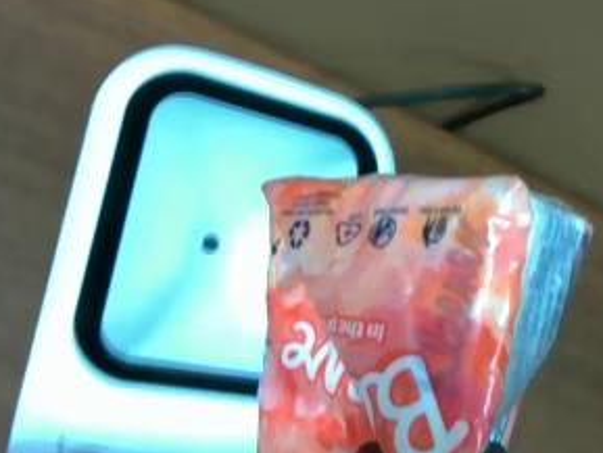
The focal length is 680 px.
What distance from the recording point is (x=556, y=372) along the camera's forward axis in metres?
0.313

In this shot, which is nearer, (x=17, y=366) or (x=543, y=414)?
(x=17, y=366)

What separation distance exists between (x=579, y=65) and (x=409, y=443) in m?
0.237

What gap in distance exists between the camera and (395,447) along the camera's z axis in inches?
3.46

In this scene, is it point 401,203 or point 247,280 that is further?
point 247,280

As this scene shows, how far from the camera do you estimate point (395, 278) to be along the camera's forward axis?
9.7 cm

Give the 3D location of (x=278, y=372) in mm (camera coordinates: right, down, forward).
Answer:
(-3, 24, 115)

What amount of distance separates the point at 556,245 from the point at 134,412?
0.423ft

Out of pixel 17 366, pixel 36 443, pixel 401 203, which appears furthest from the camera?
pixel 17 366

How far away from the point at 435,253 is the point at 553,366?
0.252m

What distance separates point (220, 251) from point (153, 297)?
0.021m

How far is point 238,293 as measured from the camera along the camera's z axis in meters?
0.197

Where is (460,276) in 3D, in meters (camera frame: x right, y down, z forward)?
(0.021, 0.007, 0.089)

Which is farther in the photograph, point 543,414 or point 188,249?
point 543,414

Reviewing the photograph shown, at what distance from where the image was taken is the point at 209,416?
0.631 ft

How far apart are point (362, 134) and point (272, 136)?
29 mm

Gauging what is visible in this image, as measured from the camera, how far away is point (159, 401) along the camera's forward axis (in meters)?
0.189

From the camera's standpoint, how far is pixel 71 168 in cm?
27.2

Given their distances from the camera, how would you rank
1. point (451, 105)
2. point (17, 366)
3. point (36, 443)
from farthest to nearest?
point (451, 105)
point (17, 366)
point (36, 443)

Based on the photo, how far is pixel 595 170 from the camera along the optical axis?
0.339m

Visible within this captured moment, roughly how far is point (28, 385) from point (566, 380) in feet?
0.779

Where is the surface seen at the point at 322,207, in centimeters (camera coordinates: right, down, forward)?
(0.4, -0.3, 11.4)

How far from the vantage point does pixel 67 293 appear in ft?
0.605
